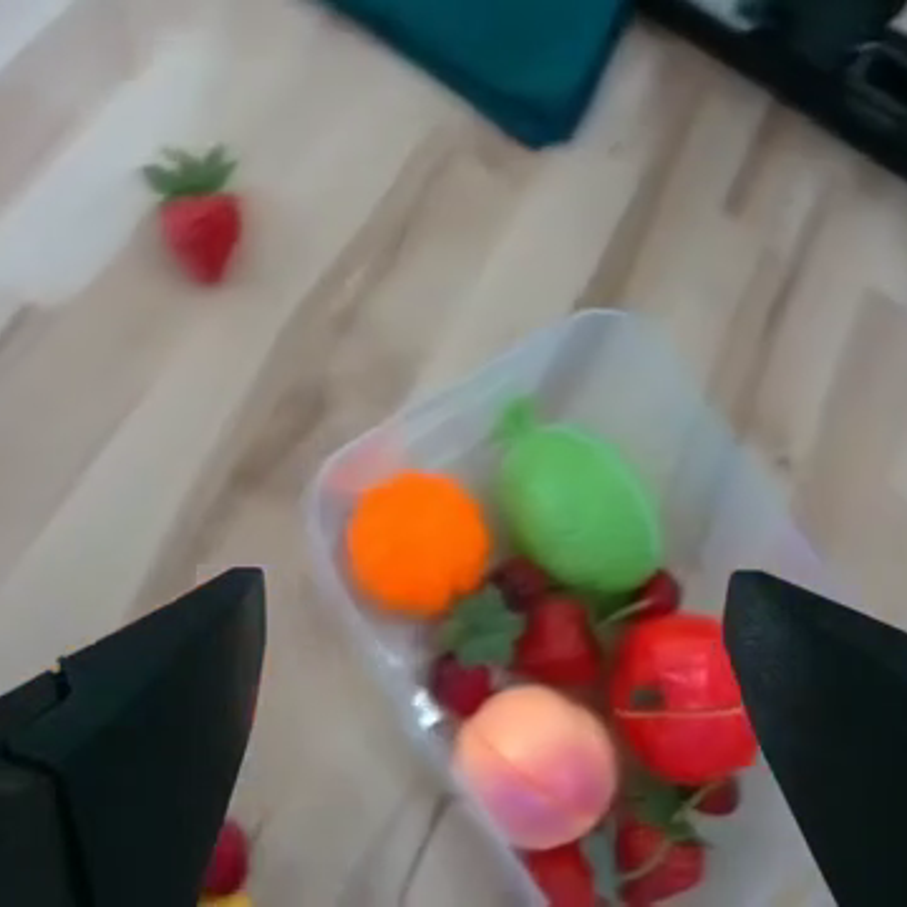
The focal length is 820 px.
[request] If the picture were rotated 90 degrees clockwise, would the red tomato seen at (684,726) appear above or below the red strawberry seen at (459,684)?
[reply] below
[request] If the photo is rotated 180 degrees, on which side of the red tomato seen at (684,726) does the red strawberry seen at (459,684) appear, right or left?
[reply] right
